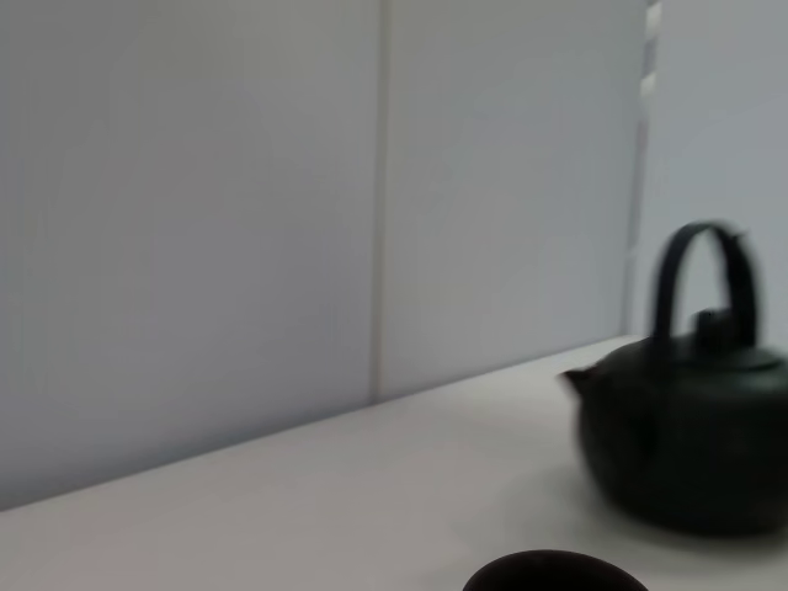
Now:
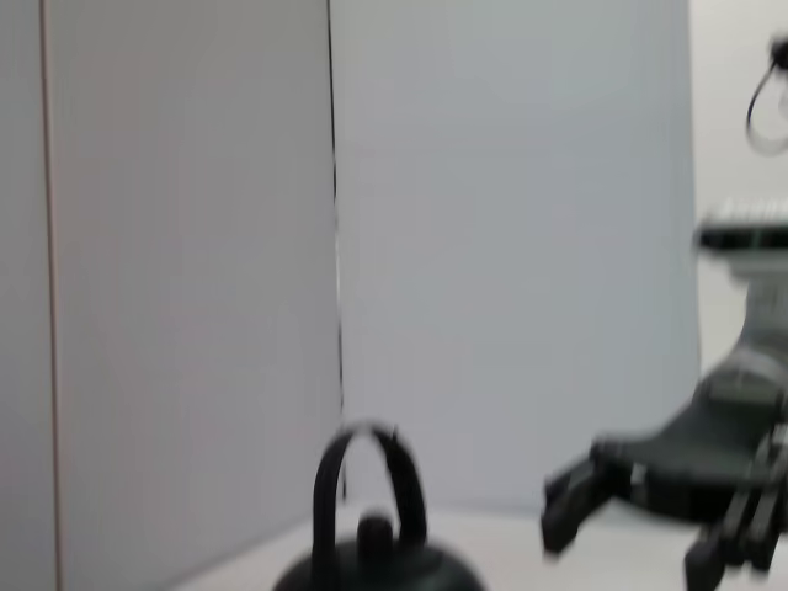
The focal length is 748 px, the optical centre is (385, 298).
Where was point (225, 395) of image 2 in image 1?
[519, 232]
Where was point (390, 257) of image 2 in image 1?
[702, 100]
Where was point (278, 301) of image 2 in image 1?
[576, 141]
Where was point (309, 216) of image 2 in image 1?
[615, 51]
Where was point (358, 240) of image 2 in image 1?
[666, 80]
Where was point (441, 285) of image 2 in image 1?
[761, 131]
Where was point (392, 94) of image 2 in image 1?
out of view
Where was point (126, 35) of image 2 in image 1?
out of view
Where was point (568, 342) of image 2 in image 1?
out of view
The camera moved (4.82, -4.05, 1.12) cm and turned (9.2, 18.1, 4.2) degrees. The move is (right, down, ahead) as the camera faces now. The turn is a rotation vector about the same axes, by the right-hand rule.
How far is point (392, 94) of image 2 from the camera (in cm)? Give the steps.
In image 1: out of view, so can't triangulate
Estimated depth ≈ 86.9 cm
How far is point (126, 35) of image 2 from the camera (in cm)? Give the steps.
In image 1: out of view, so can't triangulate
Estimated depth ≈ 61.5 cm
